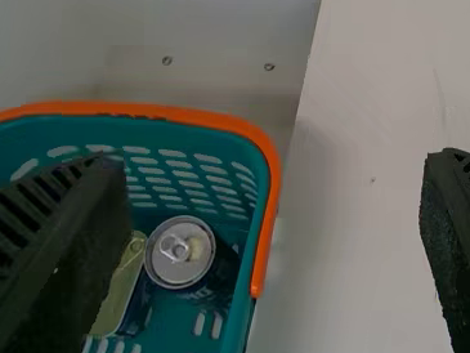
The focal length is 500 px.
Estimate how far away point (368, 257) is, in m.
0.37
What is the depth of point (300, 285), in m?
0.36
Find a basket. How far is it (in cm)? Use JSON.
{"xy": [268, 159], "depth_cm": 34.9}
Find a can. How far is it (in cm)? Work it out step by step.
Pixel: (182, 253)
Endpoints: (178, 294), (209, 228)
Apparent size = √((209 - 178)² + (294 - 228)²) = 73 px
Real size ≈ 5.1 cm
Distance = focal length · real size / apparent size = 500 · 5.1 / 73 = 34.9 cm
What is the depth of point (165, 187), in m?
0.49
